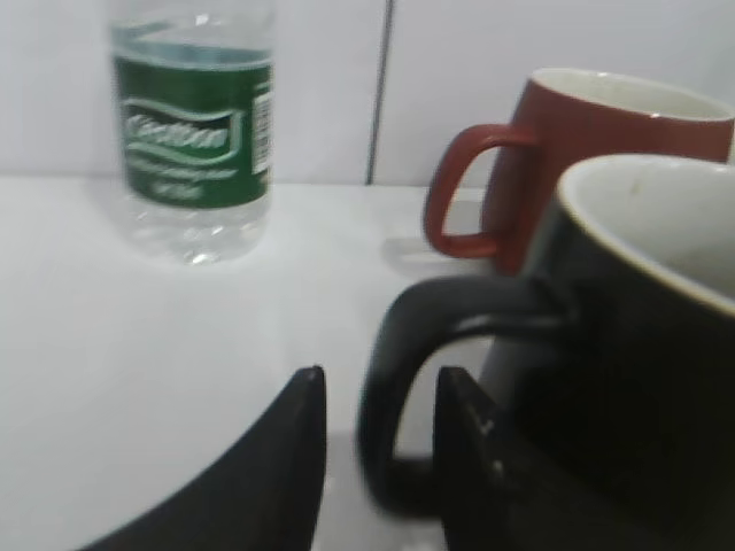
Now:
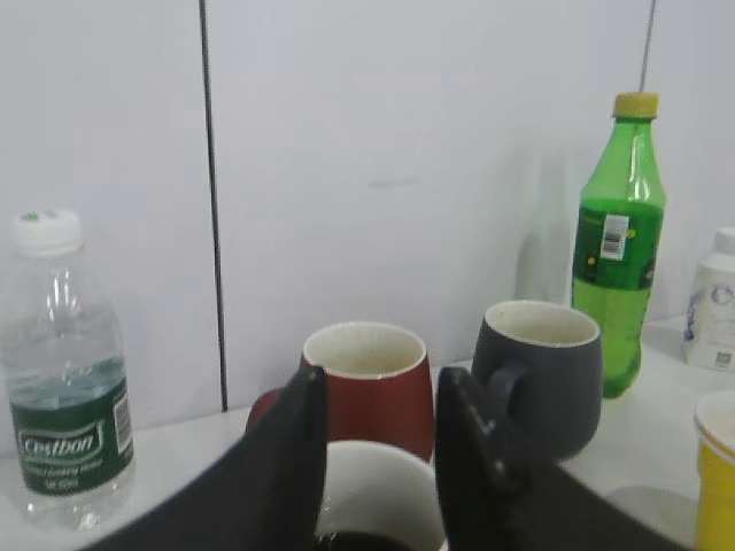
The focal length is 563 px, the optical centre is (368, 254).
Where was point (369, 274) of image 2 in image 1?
[593, 34]
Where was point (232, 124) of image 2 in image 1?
out of view
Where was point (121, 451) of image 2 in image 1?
[256, 172]
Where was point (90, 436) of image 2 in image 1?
[222, 129]
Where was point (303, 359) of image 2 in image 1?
[533, 86]
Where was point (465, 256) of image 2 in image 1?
[726, 40]
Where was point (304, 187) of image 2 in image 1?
out of view
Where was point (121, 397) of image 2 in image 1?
[263, 92]
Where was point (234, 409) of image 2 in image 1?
[383, 184]
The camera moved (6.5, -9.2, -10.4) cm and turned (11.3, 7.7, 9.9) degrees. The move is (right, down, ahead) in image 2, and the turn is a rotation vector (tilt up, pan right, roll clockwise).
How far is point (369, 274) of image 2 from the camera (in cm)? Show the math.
Match in image 1: (593, 34)
Lens distortion: small
Corrected for the turn = (593, 34) rotated by (-11.3, -7.7, -9.9) degrees = (472, 134)
Shift in y = 134 - 274 = -140 px
Pixels from centre = 134 - 254 = -120 px
Depth = (focal length * move down - pixels from centre * move ahead) / shift = (563 * (-9.2) - (-120) * (-10.4)) / (-140) = (-5179.6 - 1248) / (-140) = -6427.6 / (-140) = 45.9 cm
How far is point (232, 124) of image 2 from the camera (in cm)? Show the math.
Match in image 1: out of view, so can't triangulate
Depth by eye: about 38.8 cm
